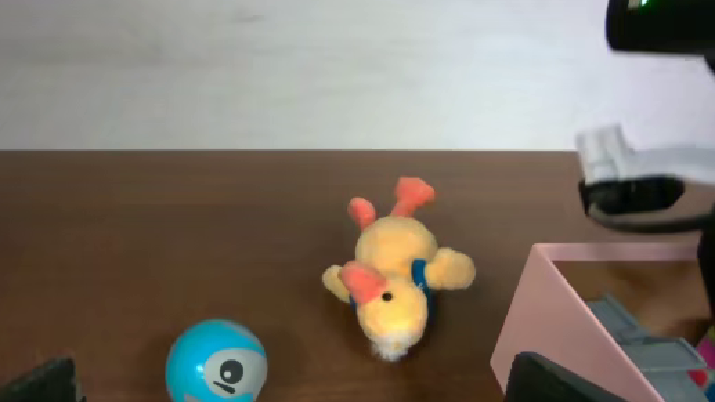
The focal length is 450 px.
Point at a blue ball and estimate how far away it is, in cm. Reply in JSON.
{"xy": [216, 366], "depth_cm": 24.0}
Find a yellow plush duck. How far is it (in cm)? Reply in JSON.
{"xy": [403, 267], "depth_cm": 32.7}
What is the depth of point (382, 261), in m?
0.333
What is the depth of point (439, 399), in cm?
28.7
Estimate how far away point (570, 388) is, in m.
0.075
